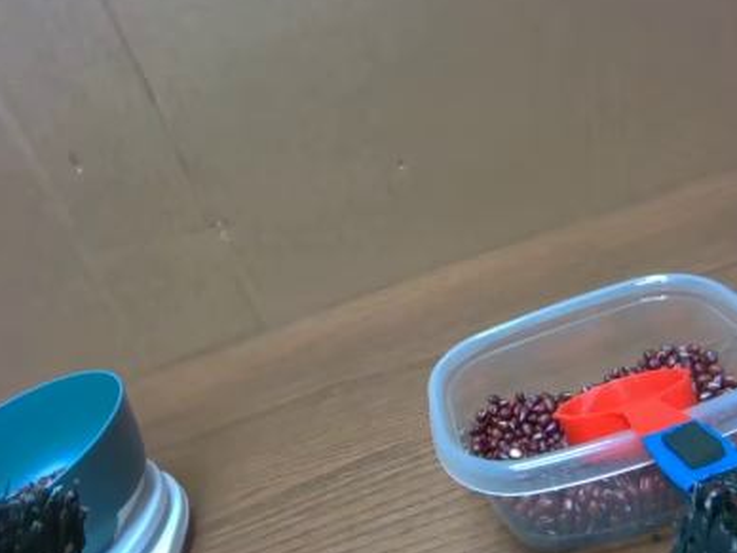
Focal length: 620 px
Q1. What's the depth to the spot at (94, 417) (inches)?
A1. 17.1 in.

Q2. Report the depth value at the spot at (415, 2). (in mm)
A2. 533 mm.

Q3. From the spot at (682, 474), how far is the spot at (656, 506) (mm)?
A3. 87 mm.

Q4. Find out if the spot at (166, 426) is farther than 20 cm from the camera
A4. Yep.

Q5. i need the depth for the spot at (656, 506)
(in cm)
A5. 25.9 cm.

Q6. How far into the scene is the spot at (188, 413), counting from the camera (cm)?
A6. 55.0 cm.

